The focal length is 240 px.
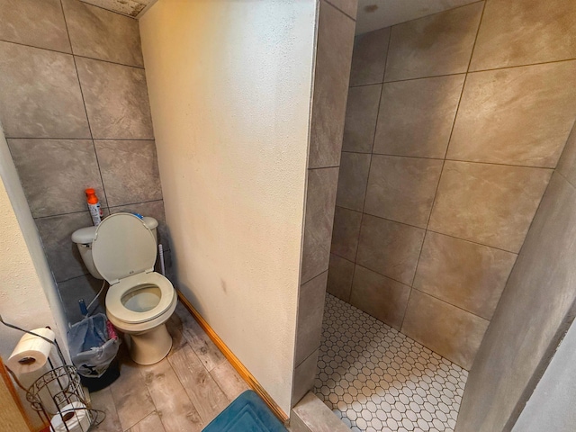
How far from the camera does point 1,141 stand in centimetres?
105

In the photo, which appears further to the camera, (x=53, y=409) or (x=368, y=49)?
(x=368, y=49)

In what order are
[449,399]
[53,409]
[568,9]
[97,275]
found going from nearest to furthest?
1. [568,9]
2. [53,409]
3. [449,399]
4. [97,275]

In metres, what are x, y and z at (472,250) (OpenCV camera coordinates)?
(0.98, 0.18, 1.25)

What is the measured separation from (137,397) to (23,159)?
142cm

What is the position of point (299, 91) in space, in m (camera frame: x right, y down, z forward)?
(0.03, -0.37, 0.69)

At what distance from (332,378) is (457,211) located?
1.15 m

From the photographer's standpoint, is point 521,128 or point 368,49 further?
point 368,49

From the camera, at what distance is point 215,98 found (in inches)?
39.5

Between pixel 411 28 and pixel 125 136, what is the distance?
182 cm

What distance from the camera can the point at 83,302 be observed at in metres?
1.46

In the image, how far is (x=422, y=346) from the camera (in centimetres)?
156

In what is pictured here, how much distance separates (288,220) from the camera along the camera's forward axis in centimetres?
84

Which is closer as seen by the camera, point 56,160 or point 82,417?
point 82,417

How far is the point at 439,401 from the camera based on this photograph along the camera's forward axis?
123 cm

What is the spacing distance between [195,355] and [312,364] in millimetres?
844

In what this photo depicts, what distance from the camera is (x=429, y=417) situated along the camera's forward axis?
116 centimetres

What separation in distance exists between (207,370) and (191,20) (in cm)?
183

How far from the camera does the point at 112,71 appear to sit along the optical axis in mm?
1425

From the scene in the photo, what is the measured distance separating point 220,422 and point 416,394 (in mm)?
1017

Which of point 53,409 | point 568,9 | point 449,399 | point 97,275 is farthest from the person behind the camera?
point 97,275

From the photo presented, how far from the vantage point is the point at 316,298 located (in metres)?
0.96

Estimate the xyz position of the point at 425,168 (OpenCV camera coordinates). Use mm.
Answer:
(787, -271, 1350)
